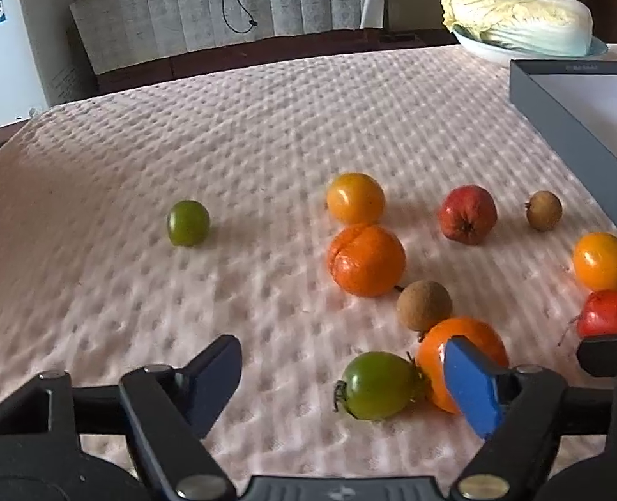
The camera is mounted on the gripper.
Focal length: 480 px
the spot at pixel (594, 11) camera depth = 2.237 metres
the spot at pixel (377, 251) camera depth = 0.234 metres
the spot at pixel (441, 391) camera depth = 0.176 metres
